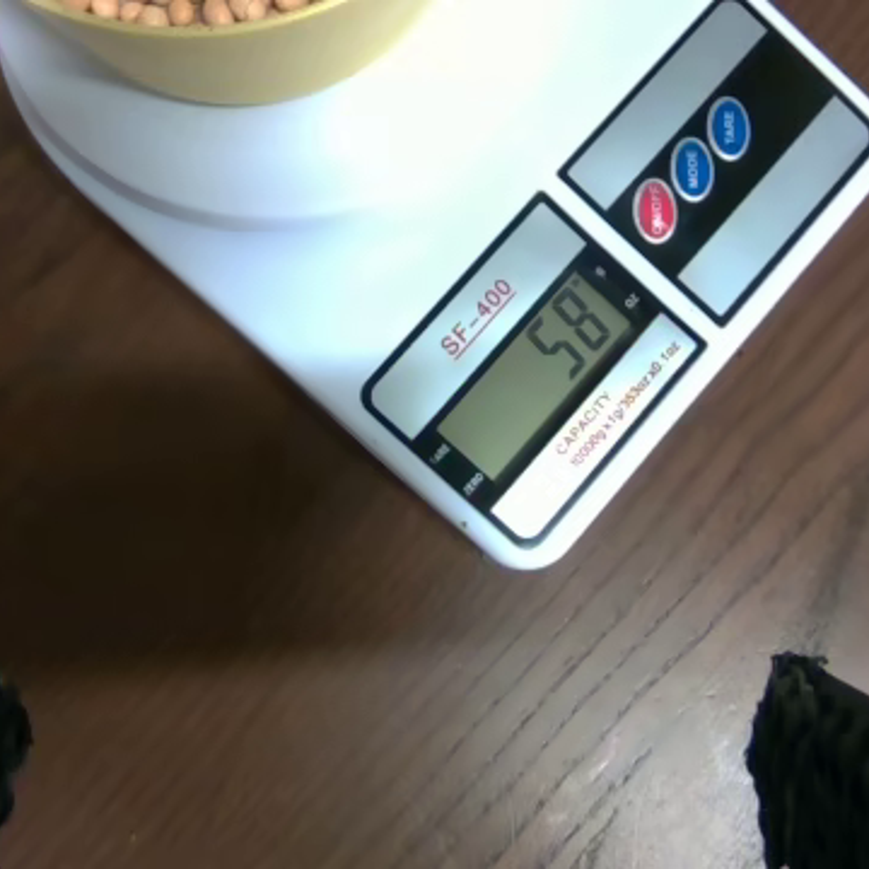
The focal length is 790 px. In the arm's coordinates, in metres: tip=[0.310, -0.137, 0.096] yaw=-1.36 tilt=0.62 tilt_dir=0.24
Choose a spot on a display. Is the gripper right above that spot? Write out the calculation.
Display: at (578, 327)
Going straight down, the gripper lands at: (397, 638)
Error right in the picture ≈ 0.043 m
Error up in the picture ≈ 0.075 m
Picture right, in the arm's axes = (cos(yaw), sin(yaw)) = (cos(-1.36), sin(-1.36)) = (0.209, -0.978)
Picture up, in the arm's axes = (-sin(yaw), cos(yaw)) = (0.978, 0.209)
Move = error right * picture right + error up * picture up = 0.043 * (0.209, -0.978) + 0.075 * (0.978, 0.209) = (0.082, -0.026) m
New position = tip + move = (0.310, -0.137) + (0.082, -0.026) = (0.392, -0.163) m
Distance to move = sqrt(0.082^2 + (-0.026)^2) = 0.086 m
Lined up (within 0.02 m)? 0.086 >= 0.02, so no
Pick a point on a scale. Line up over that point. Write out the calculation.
Scale: at (498, 232)
Going straight down, the gripper lands at: (397, 638)
Error right in the picture ≈ 0.024 m
Error up in the picture ≈ 0.096 m
Picture right, in the arm's axes = (cos(yaw), sin(yaw)) = (cos(-1.36), sin(-1.36)) = (0.209, -0.978)
Picture up, in the arm's axes = (-sin(yaw), cos(yaw)) = (0.978, 0.209)
Move = error right * picture right + error up * picture up = 0.024 * (0.209, -0.978) + 0.096 * (0.978, 0.209) = (0.099, -0.003) m
New position = tip + move = (0.310, -0.137) + (0.099, -0.003) = (0.409, -0.140) m
Distance to move = sqrt(0.099^2 + (-0.003)^2) = 0.099 m
Already lined up (within 0.02 m)? 0.099 >= 0.02, so no
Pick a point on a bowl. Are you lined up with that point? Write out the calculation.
Bowl: at (273, 59)
Going straight down, the gripper lands at: (397, 638)
Error right in the picture ≈ -0.024 m
Error up in the picture ≈ 0.109 m
Picture right, in the arm's axes = (cos(yaw), sin(yaw)) = (cos(-1.36), sin(-1.36)) = (0.209, -0.978)
Picture up, in the arm's axes = (-sin(yaw), cos(yaw)) = (0.978, 0.209)
Move = error right * picture right + error up * picture up = -0.024 * (0.209, -0.978) + 0.109 * (0.978, 0.209) = (0.102, 0.046) m
New position = tip + move = (0.310, -0.137) + (0.102, 0.046) = (0.412, -0.091) m
Distance to move = sqrt(0.102^2 + 0.046^2) = 0.112 m
Lined up (within 0.02 m)? 0.112 >= 0.02, so no
